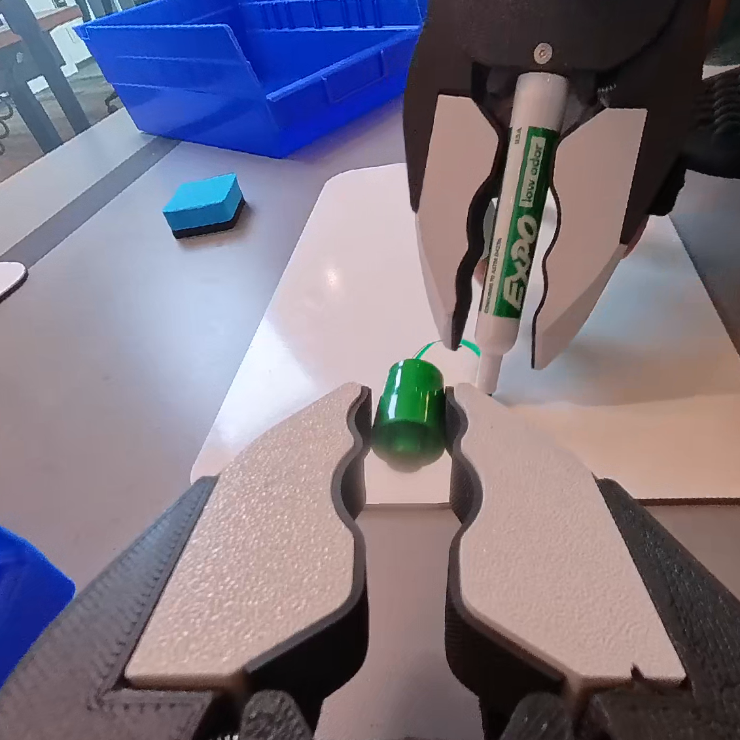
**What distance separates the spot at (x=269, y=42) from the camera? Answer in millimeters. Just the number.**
714

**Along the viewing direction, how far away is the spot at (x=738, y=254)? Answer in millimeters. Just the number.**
265

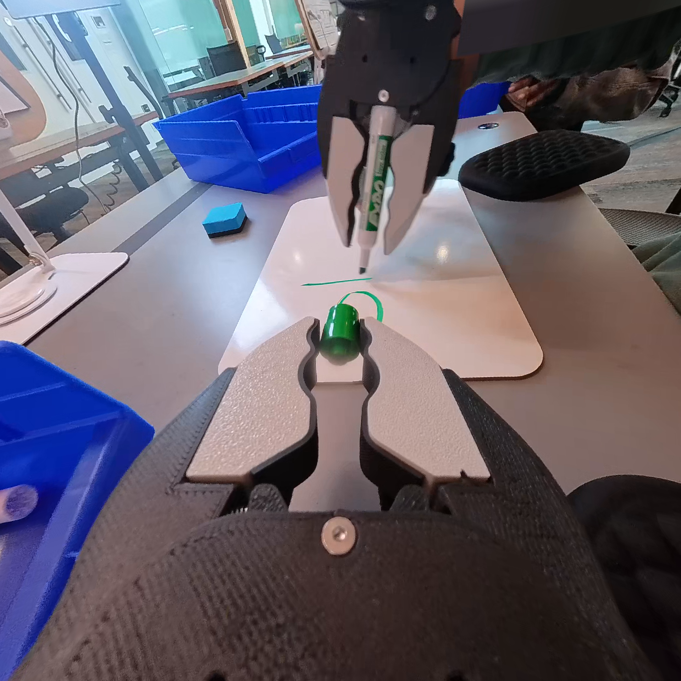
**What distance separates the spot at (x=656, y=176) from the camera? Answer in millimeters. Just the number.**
1667

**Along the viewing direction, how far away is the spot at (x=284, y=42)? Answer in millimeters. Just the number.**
4809

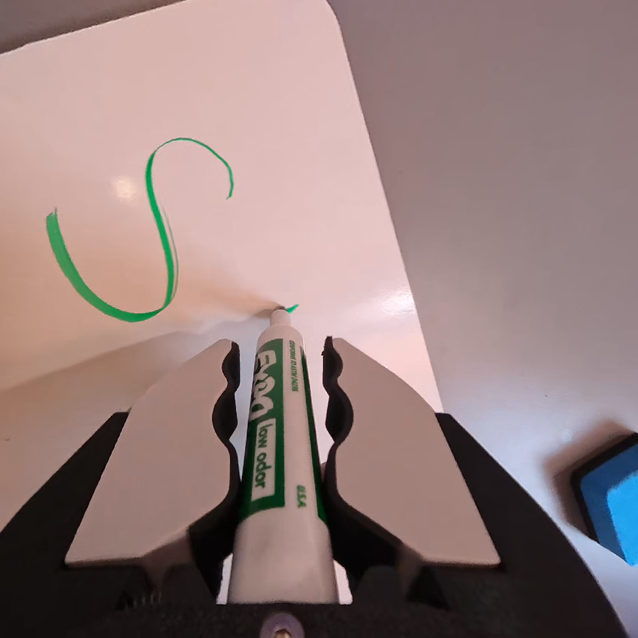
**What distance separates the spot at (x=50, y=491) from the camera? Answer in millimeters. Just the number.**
65

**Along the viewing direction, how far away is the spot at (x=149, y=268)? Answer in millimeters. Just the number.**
147

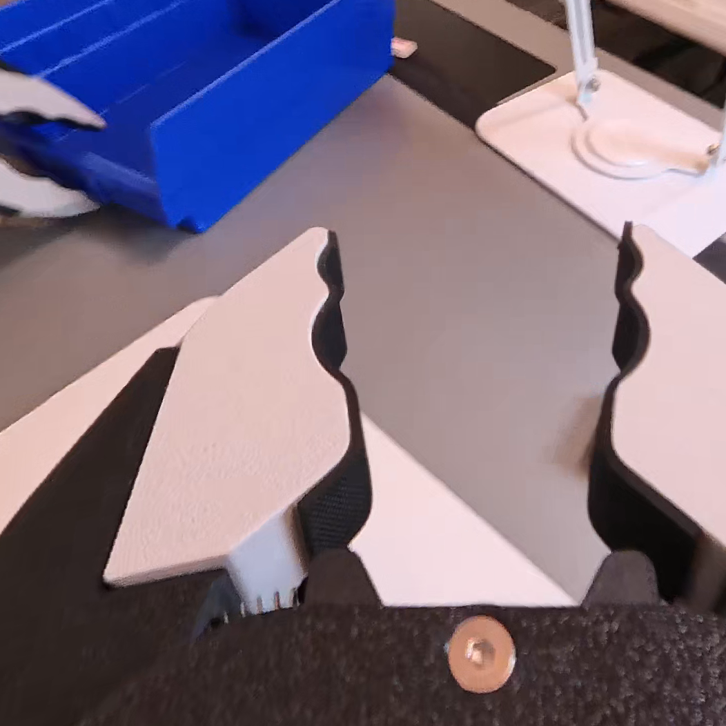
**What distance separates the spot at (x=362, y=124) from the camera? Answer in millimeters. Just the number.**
479

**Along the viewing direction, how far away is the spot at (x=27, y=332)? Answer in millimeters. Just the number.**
402

